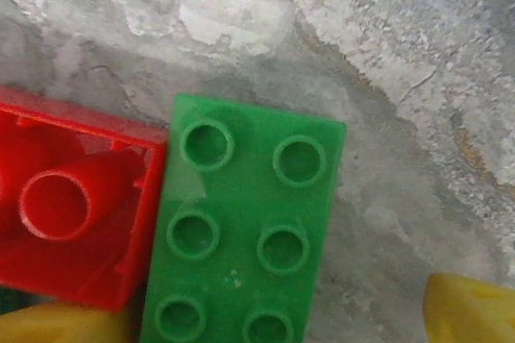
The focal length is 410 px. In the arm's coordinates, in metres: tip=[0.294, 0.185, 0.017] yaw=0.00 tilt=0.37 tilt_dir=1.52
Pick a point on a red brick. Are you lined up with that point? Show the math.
Red brick: pixel (43, 204)
Spot straight below the gripper: (288, 296)
Offset right in the image ≈ -0.044 m
Offset up in the image ≈ 0.026 m
Image right, in the arm's axes = (cos(yaw), sin(yaw)) = (cos(0.00), sin(0.00)) = (1.000, 0.000)
Image up, in the arm's axes = (-sin(yaw), cos(yaw)) = (0.000, 1.000)
Move = offset right * image right + offset up * image up = -0.044 * (1.000, 0.000) + 0.026 * (0.000, 1.000) = (-0.044, 0.026) m
Goal = tip + move = (0.294, 0.185) + (-0.044, 0.026) = (0.250, 0.211) m
Distance to move = sqrt((-0.044)^2 + 0.026^2) = 0.051 m
Lined up (within 0.02 m)? 0.051 >= 0.02, so no
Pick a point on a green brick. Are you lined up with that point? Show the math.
Green brick: pixel (241, 246)
Spot straight below the gripper: (288, 296)
Offset right in the image ≈ -0.008 m
Offset up in the image ≈ 0.018 m
Image right, in the arm's axes = (cos(yaw), sin(yaw)) = (cos(0.00), sin(0.00)) = (1.000, 0.000)
Image up, in the arm's axes = (-sin(yaw), cos(yaw)) = (0.000, 1.000)
Move = offset right * image right + offset up * image up = -0.008 * (1.000, 0.000) + 0.018 * (0.000, 1.000) = (-0.008, 0.018) m
Goal = tip + move = (0.294, 0.185) + (-0.008, 0.018) = (0.286, 0.203) m
Distance to move = sqrt((-0.008)^2 + 0.018^2) = 0.01970 m
Lined up (within 0.02 m)? 0.01970 < 0.02, so yes
